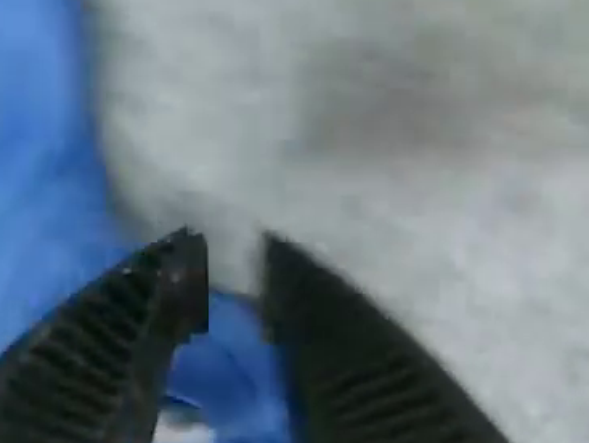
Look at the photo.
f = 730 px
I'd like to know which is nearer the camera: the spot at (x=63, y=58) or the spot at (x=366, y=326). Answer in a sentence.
Pretty sure it's the spot at (x=366, y=326).
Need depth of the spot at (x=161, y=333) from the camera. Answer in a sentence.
Its depth is about 11.4 cm.
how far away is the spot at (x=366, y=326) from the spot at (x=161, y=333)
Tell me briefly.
Estimated: 3.2 cm.
